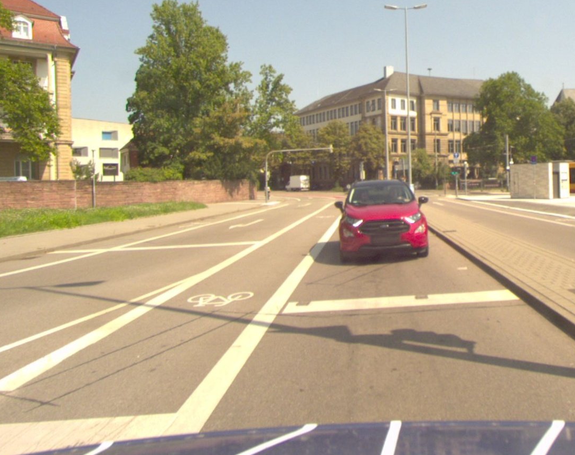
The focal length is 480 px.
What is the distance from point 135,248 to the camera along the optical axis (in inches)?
642

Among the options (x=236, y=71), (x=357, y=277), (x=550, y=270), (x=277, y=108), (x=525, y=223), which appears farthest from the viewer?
(x=236, y=71)

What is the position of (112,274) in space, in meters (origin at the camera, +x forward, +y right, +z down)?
(11.50, -3.52, 0.94)

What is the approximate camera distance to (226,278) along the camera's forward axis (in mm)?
9725

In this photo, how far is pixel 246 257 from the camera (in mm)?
12341

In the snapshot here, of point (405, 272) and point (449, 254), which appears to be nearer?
point (405, 272)

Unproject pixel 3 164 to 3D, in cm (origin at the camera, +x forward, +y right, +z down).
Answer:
(5039, -2466, -599)

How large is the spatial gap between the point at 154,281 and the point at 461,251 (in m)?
6.07

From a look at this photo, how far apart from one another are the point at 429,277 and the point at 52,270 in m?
8.99

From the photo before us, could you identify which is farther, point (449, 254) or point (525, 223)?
point (525, 223)

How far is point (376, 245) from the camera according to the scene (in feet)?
28.6

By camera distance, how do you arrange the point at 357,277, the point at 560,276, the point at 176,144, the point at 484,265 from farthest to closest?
the point at 176,144
the point at 357,277
the point at 484,265
the point at 560,276

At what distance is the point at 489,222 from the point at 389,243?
935cm

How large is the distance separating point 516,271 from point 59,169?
169 feet

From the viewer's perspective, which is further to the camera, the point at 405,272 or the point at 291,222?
the point at 291,222

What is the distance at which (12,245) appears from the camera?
1762 centimetres

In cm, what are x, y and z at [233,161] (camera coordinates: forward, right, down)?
(5131, -495, -684)

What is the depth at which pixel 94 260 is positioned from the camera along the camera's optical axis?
13.9m

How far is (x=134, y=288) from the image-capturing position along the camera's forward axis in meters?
9.56

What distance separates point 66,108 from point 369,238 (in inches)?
1963

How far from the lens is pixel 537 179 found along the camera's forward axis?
33681 millimetres

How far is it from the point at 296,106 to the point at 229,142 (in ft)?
33.2

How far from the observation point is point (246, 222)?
80.1ft
